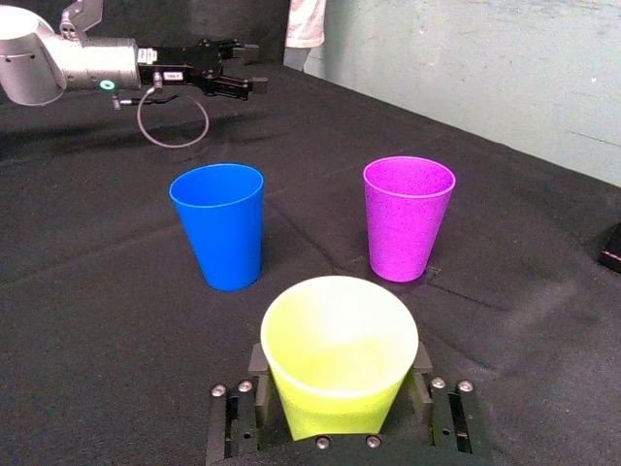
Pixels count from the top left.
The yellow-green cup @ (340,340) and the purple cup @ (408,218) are 106mm apart.
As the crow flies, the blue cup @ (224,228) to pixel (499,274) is 217mm.
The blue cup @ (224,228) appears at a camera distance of 251mm.
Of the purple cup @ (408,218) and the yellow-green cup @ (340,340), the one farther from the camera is the purple cup.
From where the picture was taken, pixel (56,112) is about 658mm away.
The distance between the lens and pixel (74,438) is 206mm.
